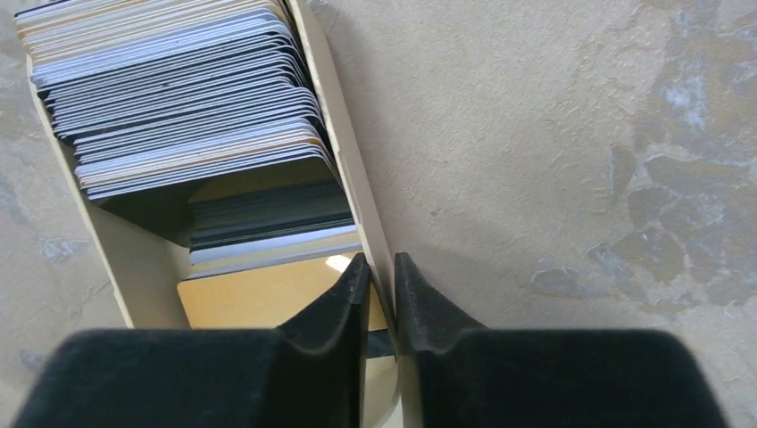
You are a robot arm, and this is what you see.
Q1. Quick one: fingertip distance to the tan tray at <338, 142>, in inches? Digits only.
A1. 1.9

